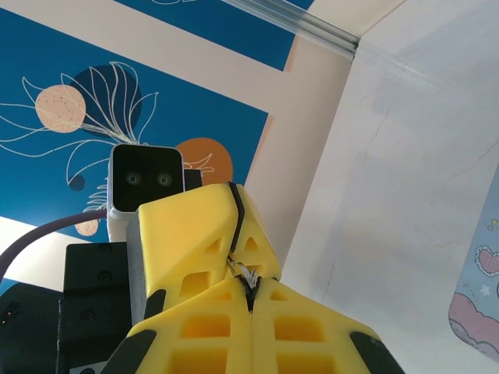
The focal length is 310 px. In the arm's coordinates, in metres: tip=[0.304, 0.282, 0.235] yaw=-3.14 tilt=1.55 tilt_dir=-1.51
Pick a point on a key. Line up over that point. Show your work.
Key: at (247, 273)
Going straight down, the gripper lands at: (252, 296)
Error right in the picture ≈ 0.006 m
Error up in the picture ≈ 0.002 m
Picture right, in the arm's axes = (cos(yaw), sin(yaw)) = (cos(-3.14), sin(-3.14)) = (-1.000, -0.002)
Picture up, in the arm's axes = (-sin(yaw), cos(yaw)) = (0.002, -1.000)
Move = error right * picture right + error up * picture up = 0.006 * (-1.000, -0.002) + 0.002 * (0.002, -1.000) = (-0.006, -0.002) m
Target = tip + move = (0.304, 0.282) + (-0.006, -0.002) = (0.298, 0.280) m
Length of the move = sqrt((-0.006)^2 + (-0.002)^2) = 0.006 m
Lined up before moving (within 0.02 m)? 0.006 < 0.02, so yes
